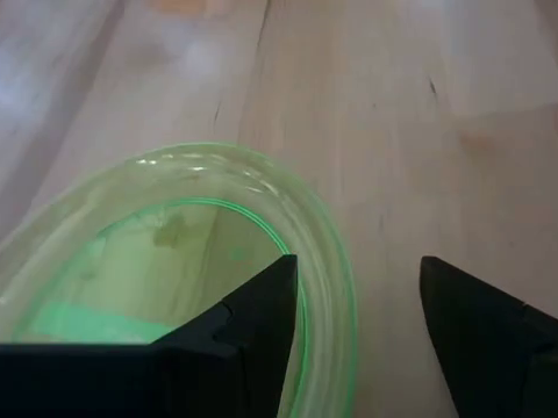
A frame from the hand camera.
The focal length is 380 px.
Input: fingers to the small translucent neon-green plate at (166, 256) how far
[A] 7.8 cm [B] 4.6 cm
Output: A
